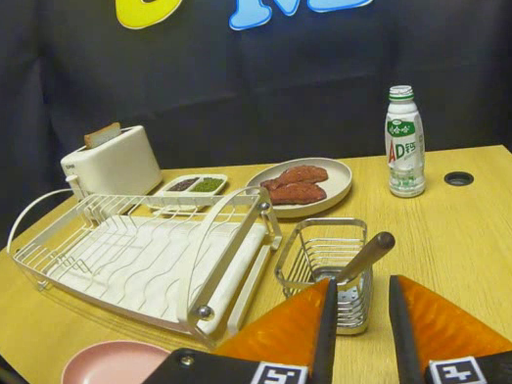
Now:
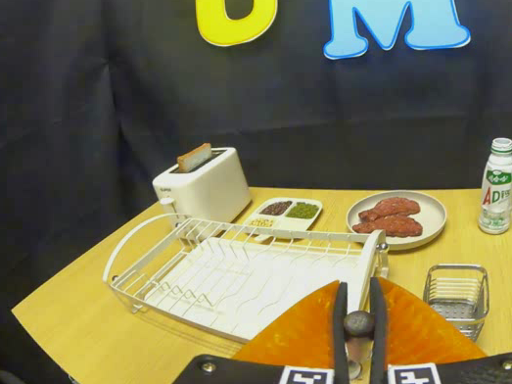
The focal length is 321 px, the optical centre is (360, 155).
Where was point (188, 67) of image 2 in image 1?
[107, 52]
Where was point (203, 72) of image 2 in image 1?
[120, 56]
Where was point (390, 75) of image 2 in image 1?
[295, 42]
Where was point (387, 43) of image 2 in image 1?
[290, 9]
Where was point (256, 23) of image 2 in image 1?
[168, 3]
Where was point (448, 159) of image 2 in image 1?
[358, 123]
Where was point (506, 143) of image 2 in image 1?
[404, 89]
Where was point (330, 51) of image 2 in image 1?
[235, 22]
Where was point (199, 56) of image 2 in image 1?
[116, 41]
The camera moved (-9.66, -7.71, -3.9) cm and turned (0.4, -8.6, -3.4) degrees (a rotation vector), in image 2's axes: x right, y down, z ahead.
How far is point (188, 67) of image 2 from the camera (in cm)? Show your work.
Same point in image 1: (107, 52)
Lens distortion: too large to triangulate
Depth by eye ≈ 77.4 cm
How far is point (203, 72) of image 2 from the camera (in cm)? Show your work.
Same point in image 1: (120, 56)
Lens distortion: too large to triangulate
Depth by eye ≈ 77.2 cm
